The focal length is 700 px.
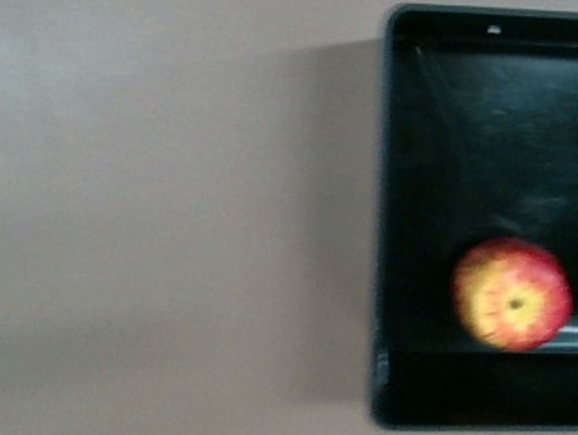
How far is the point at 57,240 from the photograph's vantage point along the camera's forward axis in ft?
1.659

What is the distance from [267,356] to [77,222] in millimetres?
160

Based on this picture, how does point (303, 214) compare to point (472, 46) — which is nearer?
point (472, 46)

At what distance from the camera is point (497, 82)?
458 mm

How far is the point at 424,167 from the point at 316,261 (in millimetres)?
100

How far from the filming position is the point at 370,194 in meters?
0.482

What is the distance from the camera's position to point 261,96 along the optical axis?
47.5 cm

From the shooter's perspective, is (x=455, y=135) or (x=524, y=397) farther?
(x=455, y=135)

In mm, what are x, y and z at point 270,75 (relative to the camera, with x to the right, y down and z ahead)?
(-11, -94, 471)

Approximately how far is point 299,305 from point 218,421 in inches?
4.19

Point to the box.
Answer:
[385,227]

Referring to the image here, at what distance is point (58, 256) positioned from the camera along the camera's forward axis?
50.8cm

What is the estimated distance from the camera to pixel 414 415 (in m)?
0.415

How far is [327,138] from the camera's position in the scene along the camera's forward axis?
0.477m

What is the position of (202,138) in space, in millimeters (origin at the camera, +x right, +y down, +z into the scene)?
(-56, -53, 483)

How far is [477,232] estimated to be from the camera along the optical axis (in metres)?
0.480

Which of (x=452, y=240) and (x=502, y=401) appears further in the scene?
(x=452, y=240)

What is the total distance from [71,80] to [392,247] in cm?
24.0
